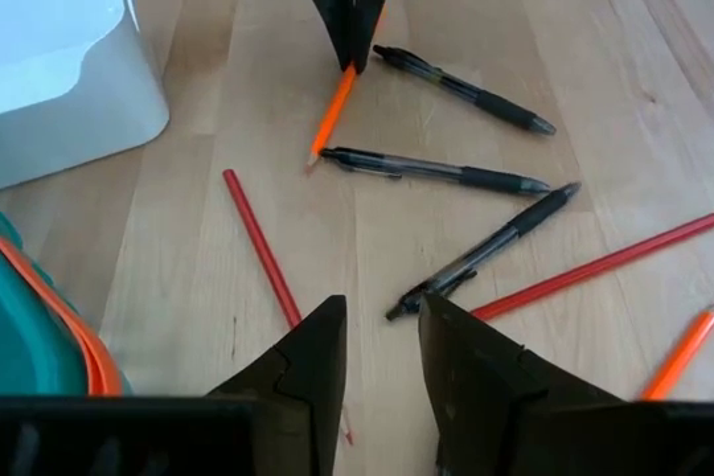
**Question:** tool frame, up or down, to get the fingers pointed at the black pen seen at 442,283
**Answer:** down

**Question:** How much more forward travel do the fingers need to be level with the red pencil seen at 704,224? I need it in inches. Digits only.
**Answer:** 5.3

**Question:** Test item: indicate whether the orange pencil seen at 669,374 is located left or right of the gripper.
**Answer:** right

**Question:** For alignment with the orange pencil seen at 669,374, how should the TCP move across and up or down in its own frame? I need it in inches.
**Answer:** 5.8 to the right, then 2.9 down

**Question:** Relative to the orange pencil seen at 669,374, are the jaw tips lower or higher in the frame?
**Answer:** higher

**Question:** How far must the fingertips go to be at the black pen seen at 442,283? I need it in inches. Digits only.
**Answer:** 5.0

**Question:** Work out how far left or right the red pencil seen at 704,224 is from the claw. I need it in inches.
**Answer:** 7.7 to the right

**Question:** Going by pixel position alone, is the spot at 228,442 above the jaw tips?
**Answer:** no

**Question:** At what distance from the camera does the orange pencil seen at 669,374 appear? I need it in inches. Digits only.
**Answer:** 8.1

